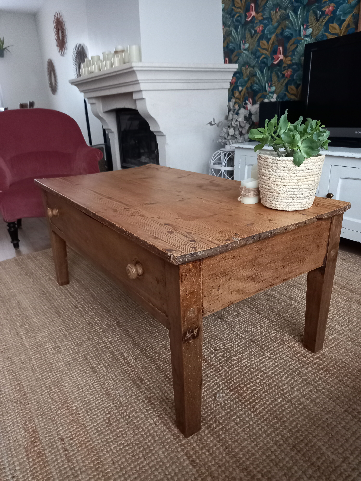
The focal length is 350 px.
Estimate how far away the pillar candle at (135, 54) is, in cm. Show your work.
Edges: (134, 44), (135, 62)
True size ≈ 13.0 cm
Size in pixels = √((135 − 134)² + (62 − 44)²) = 18 px
Distance from the camera = focal length × true size ÷ size in pixels = 350 × 13.0 ÷ 18 = 252.8 cm
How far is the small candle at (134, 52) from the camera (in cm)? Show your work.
Edges: (133, 44), (134, 62)
True size ≈ 13.0 cm
Size in pixels = √((134 − 133)² + (62 − 44)²) = 18 px
Distance from the camera = focal length × true size ÷ size in pixels = 350 × 13.0 ÷ 18 = 252.8 cm
